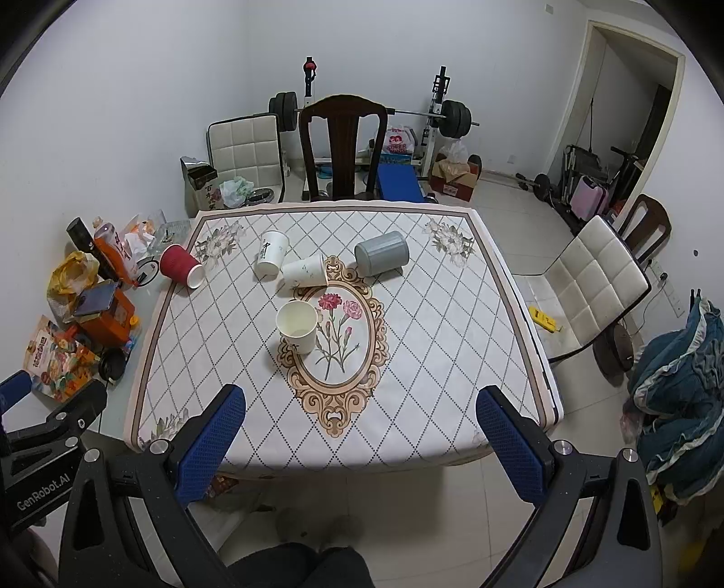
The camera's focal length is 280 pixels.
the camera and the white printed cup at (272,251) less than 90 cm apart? yes
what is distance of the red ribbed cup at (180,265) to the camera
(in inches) 22.0 in
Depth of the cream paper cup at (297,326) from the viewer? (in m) 0.482 m
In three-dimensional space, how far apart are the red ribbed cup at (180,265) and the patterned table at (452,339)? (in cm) 64.2 cm
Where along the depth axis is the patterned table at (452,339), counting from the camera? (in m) 0.557 m
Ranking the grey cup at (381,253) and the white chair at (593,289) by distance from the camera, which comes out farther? the white chair
